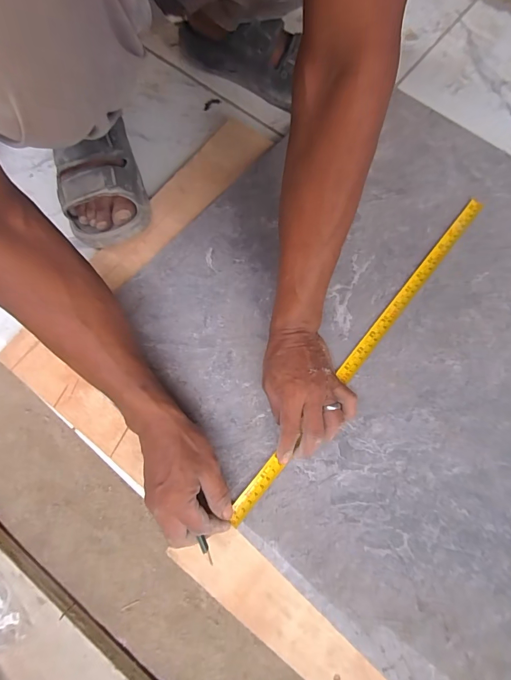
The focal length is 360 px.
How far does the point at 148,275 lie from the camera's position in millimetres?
453

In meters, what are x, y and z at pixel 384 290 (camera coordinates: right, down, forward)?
(0.159, -0.061, 0.441)

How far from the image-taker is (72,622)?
420 mm

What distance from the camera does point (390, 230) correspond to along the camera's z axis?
0.466m

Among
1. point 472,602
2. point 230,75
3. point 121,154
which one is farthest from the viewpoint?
point 230,75

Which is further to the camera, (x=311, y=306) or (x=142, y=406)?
(x=311, y=306)

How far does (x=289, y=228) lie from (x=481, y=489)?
1.096 feet

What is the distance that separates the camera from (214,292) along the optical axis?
1.462 feet

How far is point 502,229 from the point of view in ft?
1.549

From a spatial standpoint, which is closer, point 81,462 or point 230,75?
point 81,462

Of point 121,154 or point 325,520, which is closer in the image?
point 325,520

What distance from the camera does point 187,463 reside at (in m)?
0.328

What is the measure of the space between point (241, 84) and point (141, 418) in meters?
0.549

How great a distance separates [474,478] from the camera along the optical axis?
0.380 m

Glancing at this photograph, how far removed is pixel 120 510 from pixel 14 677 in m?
0.268

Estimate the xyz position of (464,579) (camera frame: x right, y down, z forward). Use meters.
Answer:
(0.206, 0.236, 0.353)

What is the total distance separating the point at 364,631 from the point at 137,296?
0.428 meters

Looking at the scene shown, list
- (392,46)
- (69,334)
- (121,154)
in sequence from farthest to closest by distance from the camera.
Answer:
1. (121,154)
2. (69,334)
3. (392,46)

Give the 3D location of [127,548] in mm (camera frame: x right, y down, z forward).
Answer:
(-150, 244, 419)

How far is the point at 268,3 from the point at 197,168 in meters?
0.210

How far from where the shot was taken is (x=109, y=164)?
463mm

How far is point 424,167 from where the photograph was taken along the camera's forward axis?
1.647 ft

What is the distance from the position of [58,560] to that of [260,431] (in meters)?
0.311
